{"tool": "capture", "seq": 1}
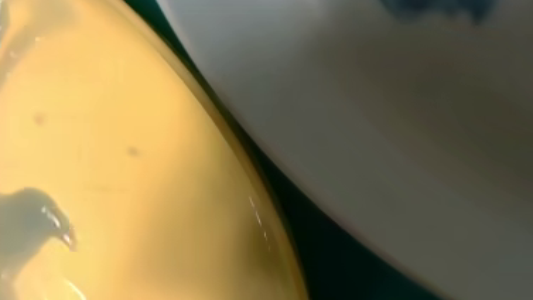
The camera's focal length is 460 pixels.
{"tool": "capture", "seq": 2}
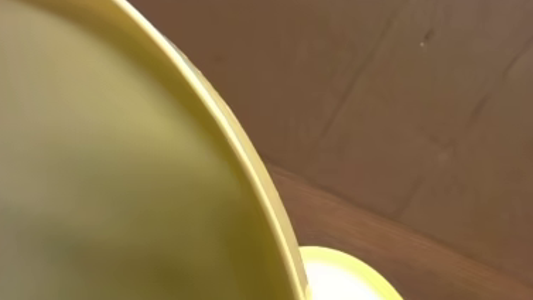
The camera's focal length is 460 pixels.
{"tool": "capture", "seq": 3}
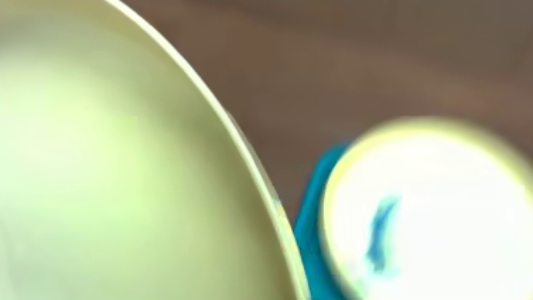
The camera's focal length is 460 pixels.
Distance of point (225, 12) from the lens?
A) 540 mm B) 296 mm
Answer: A)
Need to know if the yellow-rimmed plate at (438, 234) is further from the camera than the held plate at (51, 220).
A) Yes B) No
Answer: A)
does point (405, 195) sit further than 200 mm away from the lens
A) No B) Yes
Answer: B)
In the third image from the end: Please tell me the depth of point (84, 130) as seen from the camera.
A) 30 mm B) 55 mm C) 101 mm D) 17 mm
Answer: C)
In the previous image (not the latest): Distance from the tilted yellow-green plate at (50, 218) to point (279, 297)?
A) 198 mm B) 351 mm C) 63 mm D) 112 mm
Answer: C)
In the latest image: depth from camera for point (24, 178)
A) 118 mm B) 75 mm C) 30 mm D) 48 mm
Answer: A)
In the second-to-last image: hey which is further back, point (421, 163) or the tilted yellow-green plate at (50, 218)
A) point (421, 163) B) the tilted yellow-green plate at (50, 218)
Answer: A)
